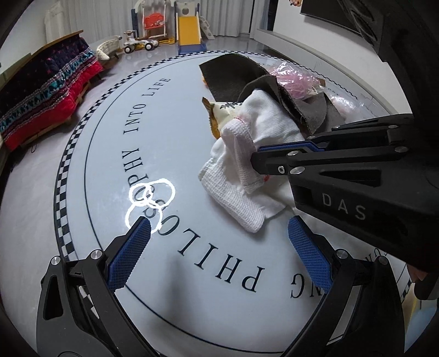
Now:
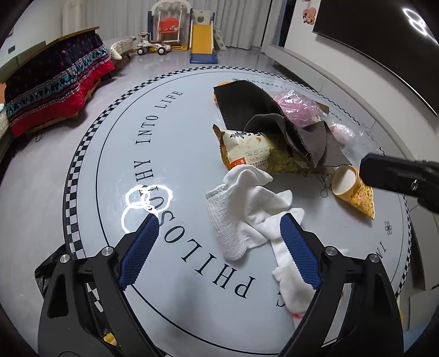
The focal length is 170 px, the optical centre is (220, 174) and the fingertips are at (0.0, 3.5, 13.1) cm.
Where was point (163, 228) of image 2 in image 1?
[155, 219]
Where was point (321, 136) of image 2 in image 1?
[320, 107]
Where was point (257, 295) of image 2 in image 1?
[267, 287]
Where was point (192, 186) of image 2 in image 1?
[185, 170]
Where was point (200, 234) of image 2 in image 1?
[197, 222]
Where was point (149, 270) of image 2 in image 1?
[143, 268]
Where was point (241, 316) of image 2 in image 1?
[251, 312]
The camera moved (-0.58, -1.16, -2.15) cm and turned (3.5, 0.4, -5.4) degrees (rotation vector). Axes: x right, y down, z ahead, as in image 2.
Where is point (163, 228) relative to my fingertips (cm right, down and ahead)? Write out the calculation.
In image 1: (155, 219)
Lens distortion: small
Corrected for the turn = (155, 219) rotated by (-3.5, -0.4, 5.4) degrees = (148, 224)
Parallax in x = 148 - 163 = -15 px
Pixels from centre = 148 - 220 = -72 px
Depth = (focal length * move right - pixels from centre * move ahead) / parallax = (170 * (-0.58) - (-72) * (-2.15)) / (-15) = (-98.6 - 154.8) / (-15) = -253.4 / (-15) = 16.9 cm
Right of the camera: about -6.1 cm
Down from the camera: about 5.7 cm
From the fingertips = (right, down, depth) - fingertips = (-6.1, 5.7, 16.9) - (0.0, 3.5, 13.1) = (-6.1, 2.2, 3.8) cm
Would closing now pinch that exact spot? no
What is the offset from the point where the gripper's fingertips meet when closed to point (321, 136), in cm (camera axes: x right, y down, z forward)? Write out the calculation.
In image 1: (320, 107)
Lens distortion: too large to triangulate
Estimated depth: about 22.4 cm
Right of the camera: about 15.5 cm
Down from the camera: about -5.9 cm
From the fingertips = (right, down, depth) - fingertips = (15.5, -5.9, 22.4) - (0.0, 3.5, 13.1) = (15.5, -9.4, 9.3) cm
Would closing now pinch that exact spot? no
